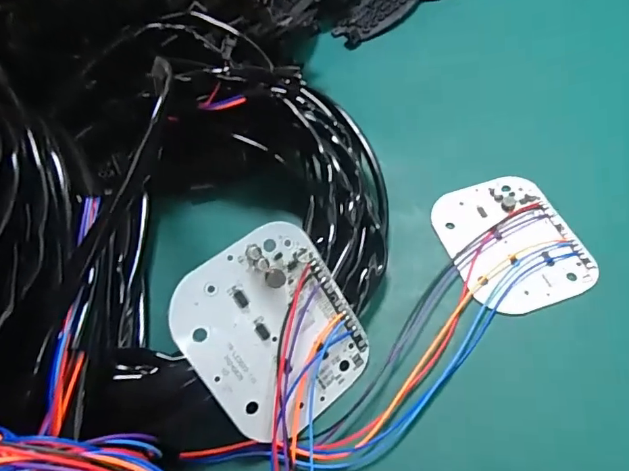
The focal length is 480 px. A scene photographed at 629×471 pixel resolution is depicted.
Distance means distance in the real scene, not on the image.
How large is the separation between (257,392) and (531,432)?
15.47 inches

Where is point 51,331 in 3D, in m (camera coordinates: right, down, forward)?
(-0.128, 0.047, 0.244)

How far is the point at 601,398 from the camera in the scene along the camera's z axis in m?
0.481

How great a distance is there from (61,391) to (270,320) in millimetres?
100

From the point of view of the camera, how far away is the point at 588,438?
0.478 m

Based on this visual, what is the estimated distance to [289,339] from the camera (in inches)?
9.93

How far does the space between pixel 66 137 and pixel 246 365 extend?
187 millimetres

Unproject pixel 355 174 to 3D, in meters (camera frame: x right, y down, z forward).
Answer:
(0.028, -0.041, 0.319)

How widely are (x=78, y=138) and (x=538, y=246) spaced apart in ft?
1.010

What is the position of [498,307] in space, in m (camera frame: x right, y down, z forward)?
(0.111, 0.044, 0.282)

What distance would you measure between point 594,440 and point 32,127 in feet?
1.840

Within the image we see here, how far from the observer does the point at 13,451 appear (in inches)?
8.00

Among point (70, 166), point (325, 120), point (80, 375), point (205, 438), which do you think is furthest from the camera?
point (325, 120)

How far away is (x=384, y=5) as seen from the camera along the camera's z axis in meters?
0.506

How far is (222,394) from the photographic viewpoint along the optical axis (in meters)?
0.240

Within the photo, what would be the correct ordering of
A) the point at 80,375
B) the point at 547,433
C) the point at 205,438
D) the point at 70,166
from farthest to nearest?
the point at 547,433
the point at 70,166
the point at 205,438
the point at 80,375

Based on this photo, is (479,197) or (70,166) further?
(479,197)

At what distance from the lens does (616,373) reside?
0.479 meters

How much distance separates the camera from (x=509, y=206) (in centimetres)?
32.8

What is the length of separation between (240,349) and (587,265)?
8.65 inches

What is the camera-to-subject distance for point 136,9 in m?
0.369

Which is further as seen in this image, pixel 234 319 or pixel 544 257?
pixel 544 257
